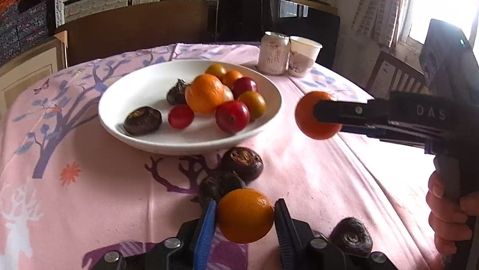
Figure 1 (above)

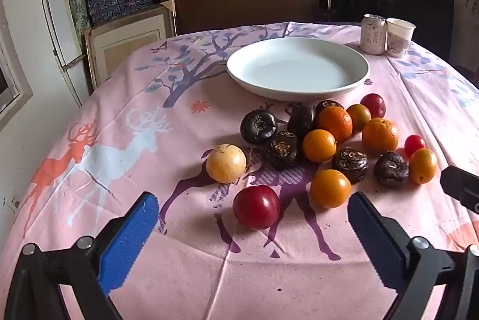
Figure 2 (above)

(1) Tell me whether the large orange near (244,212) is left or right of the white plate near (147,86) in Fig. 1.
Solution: right
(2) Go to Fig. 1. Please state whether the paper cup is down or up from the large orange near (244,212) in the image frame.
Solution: up
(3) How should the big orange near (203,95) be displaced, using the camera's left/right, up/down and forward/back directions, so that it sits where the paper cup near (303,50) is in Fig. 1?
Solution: right 17.0 cm; up 16.0 cm; forward 17.5 cm
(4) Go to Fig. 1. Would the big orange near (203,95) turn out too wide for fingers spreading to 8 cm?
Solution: no
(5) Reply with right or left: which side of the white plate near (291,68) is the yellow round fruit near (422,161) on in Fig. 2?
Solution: right
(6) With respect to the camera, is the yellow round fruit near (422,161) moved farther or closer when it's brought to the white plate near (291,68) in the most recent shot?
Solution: farther
